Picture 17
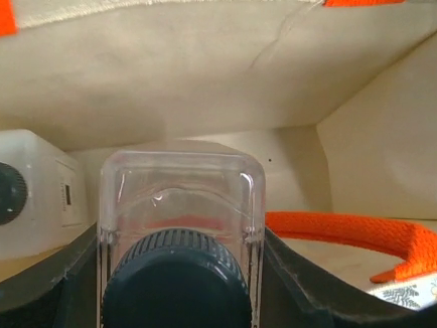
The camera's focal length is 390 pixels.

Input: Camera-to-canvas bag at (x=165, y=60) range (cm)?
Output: about 21.8cm
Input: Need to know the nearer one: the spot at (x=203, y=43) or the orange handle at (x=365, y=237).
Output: the orange handle at (x=365, y=237)
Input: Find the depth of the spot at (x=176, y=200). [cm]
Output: about 10.4cm
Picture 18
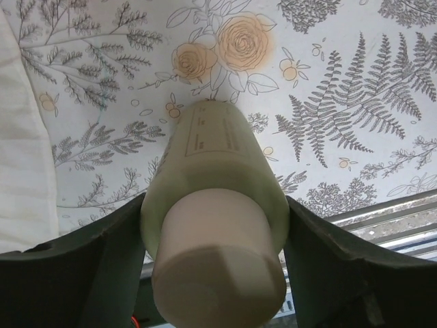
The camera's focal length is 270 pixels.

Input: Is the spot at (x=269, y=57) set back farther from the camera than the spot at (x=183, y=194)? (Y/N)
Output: Y
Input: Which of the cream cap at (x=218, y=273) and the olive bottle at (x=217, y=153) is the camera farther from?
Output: the olive bottle
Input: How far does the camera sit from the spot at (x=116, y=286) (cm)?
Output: about 9.8cm
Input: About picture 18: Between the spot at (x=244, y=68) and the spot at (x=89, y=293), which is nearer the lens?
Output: the spot at (x=89, y=293)
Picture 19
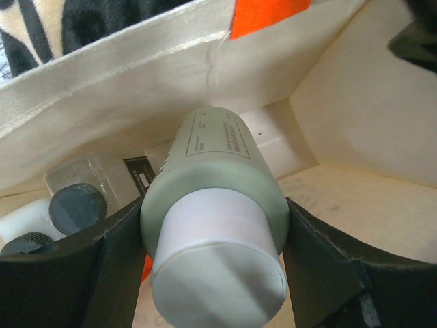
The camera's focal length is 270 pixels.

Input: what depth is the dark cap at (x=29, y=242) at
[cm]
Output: about 18.3cm
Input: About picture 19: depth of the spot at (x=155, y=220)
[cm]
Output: about 11.7cm
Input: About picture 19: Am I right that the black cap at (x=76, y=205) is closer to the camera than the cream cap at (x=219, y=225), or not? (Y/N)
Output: N
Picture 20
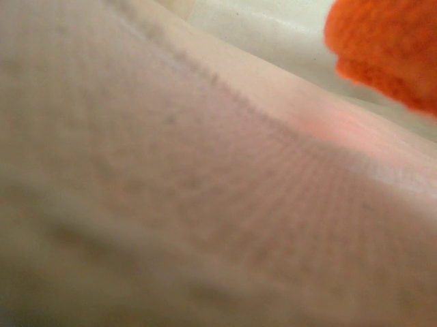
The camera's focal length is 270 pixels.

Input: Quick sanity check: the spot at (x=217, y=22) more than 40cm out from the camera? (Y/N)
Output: N
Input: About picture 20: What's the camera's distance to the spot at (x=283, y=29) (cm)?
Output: about 22.7cm
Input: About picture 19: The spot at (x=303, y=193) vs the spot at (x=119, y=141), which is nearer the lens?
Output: the spot at (x=119, y=141)
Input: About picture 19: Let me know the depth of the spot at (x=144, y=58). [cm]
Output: about 13.2cm
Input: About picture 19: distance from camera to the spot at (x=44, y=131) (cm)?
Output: about 15.2cm
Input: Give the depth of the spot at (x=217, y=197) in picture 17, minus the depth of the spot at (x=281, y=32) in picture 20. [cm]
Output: -12.2cm
